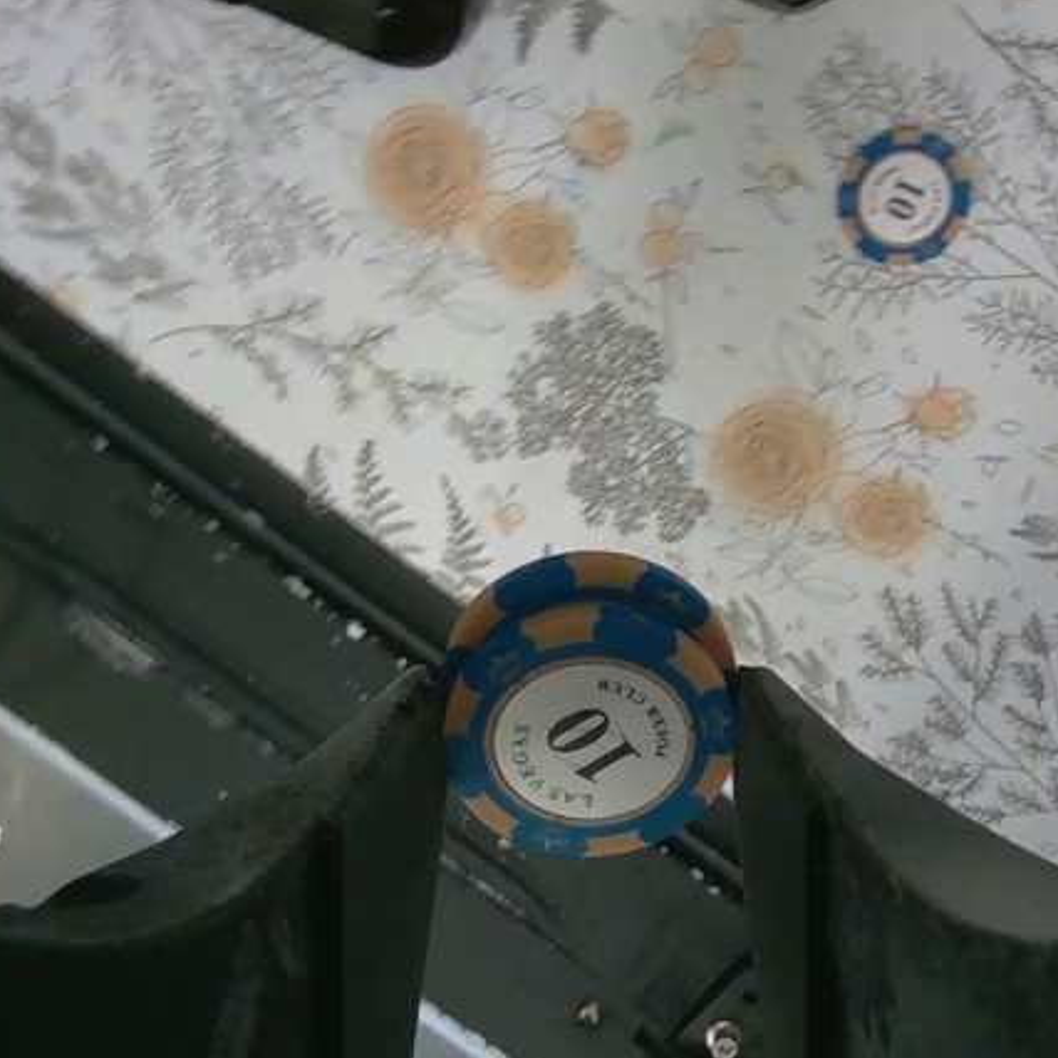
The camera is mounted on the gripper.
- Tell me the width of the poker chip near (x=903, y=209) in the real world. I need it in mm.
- 39 millimetres
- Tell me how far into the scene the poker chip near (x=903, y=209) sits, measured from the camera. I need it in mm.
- 328 millimetres
